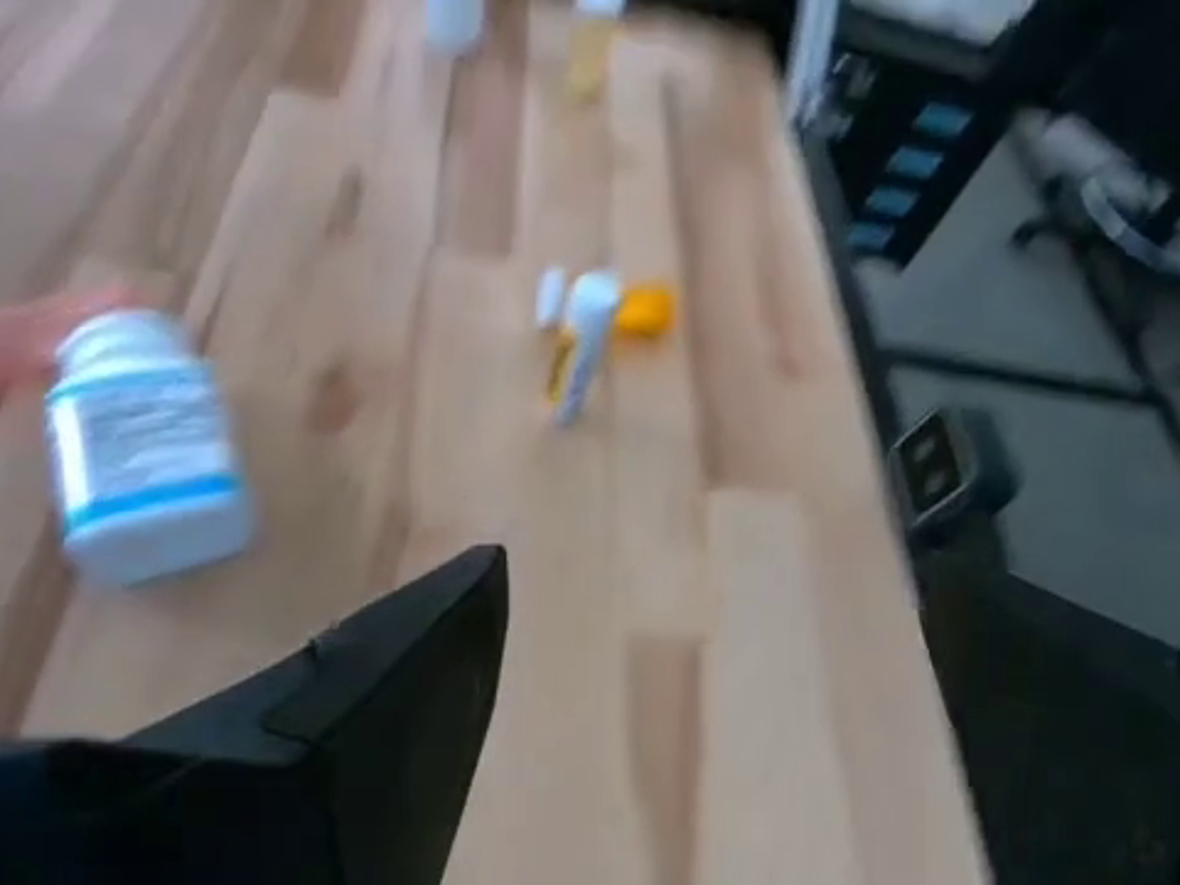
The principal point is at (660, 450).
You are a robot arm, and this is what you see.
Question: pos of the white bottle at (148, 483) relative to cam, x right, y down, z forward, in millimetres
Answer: -154, 10, 238

